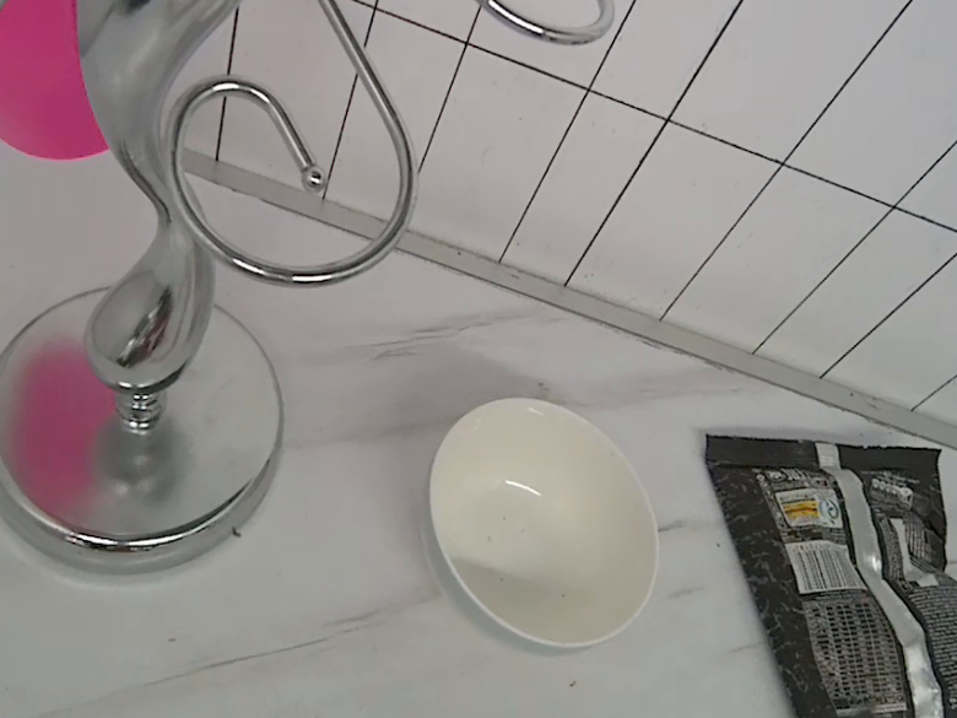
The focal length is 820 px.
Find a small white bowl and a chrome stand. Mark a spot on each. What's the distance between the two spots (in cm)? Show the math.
Small white bowl: pixel (544, 516), depth ≈ 44.4 cm
Chrome stand: pixel (134, 414), depth ≈ 39.9 cm
Difference across the image ≈ 21.3 cm
Depth difference = 44.4 − 39.9 = 4.5 cm
Straight-line distance = √(difference across the image² + depth difference²) = √(21.3² + 4.5²) = 21.8 cm
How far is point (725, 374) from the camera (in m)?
0.578
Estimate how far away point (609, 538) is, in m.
0.424
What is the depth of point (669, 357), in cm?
57.1
